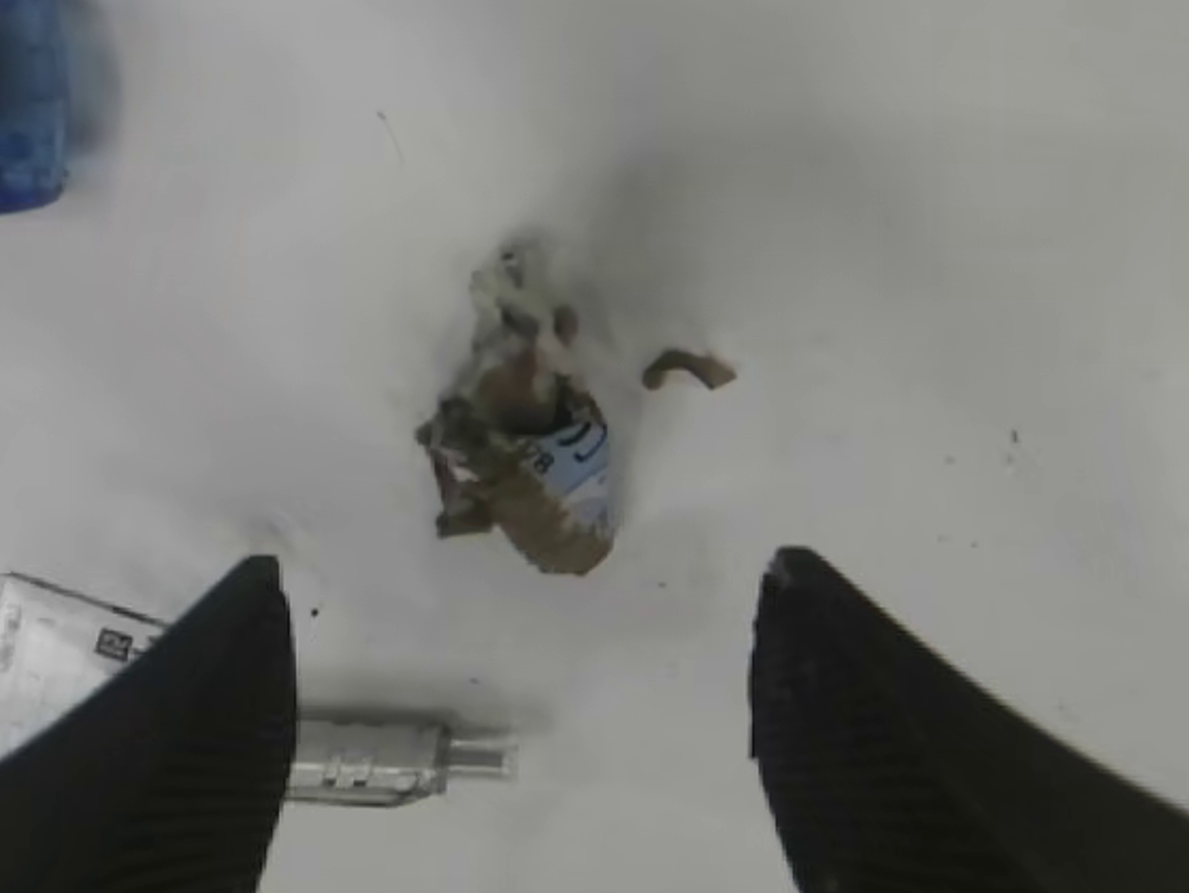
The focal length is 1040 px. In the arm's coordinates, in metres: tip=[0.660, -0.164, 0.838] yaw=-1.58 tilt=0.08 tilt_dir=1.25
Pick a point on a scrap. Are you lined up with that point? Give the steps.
Scrap: at (527, 450)
Going straight down, the gripper lands at: (523, 503)
Gap right in the picture ~ 0.001 m
Gap up in the picture ~ 0.007 m
Picture right, in the arm's axes = (cos(yaw), sin(yaw)) = (cos(-1.58), sin(-1.58)) = (-0.009, -1.000)
Picture up, in the arm's axes = (-sin(yaw), cos(yaw)) = (1.000, -0.009)
Move = gap right * picture right + gap up * picture up = 0.001 * (-0.009, -1.000) + 0.007 * (1.000, -0.009) = (0.007, -0.001) m
Goal = tip + move = (0.660, -0.164) + (0.007, -0.001) = (0.667, -0.165) m
Distance to move = sqrt(0.007**2 + (-0.001)**2) = 0.007 m
Lined up (within 0.02 m)? 0.007 < 0.02, so yes
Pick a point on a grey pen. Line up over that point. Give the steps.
Grey pen: at (376, 761)
Going straight down, the gripper lands at: (523, 503)
Gap right in the picture ~ -0.024 m
Gap up in the picture ~ -0.055 m
Picture right, in the arm's axes = (cos(yaw), sin(yaw)) = (cos(-1.58), sin(-1.58)) = (-0.009, -1.000)
Picture up, in the arm's axes = (-sin(yaw), cos(yaw)) = (1.000, -0.009)
Move = gap right * picture right + gap up * picture up = -0.024 * (-0.009, -1.000) + (-0.055) * (1.000, -0.009) = (-0.055, 0.024) m
Goal = tip + move = (0.660, -0.164) + (-0.055, 0.024) = (0.605, -0.140) m
Distance to move = sqrt((-0.055)**2 + 0.024**2) = 0.060 m
Lined up already (within 0.02 m)? 0.060 >= 0.02, so no
